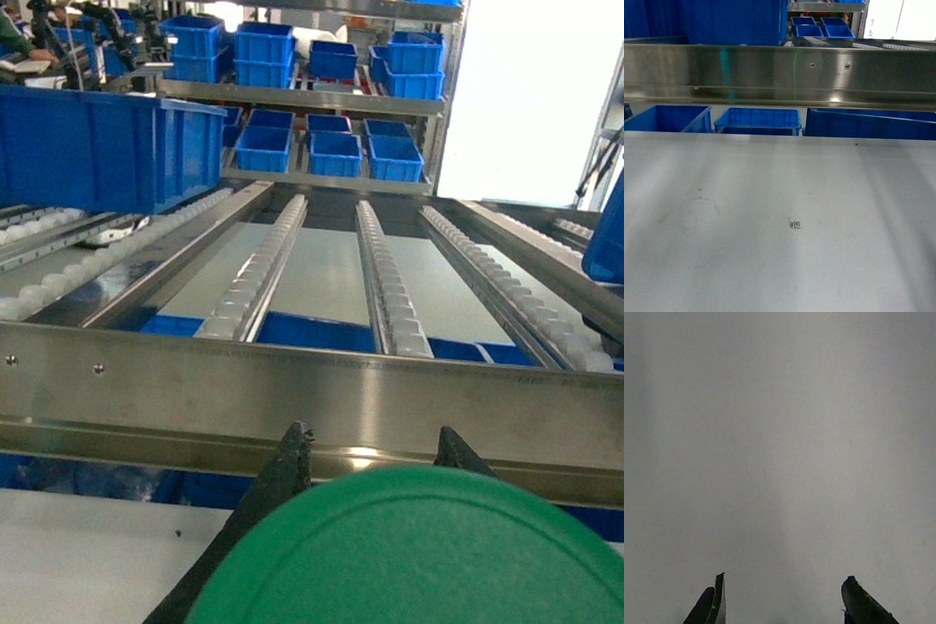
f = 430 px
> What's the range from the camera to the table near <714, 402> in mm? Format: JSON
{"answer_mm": 163}
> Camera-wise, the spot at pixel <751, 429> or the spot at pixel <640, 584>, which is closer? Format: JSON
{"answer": "spot at pixel <640, 584>"}
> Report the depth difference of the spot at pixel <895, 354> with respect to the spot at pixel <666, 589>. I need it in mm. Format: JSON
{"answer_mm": 48}
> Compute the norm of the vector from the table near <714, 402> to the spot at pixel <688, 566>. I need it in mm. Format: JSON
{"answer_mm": 63}
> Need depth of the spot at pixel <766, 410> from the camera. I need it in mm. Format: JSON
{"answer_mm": 163}
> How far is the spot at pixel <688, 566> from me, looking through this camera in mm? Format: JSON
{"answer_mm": 135}
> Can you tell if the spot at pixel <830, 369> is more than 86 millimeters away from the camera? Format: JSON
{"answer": true}
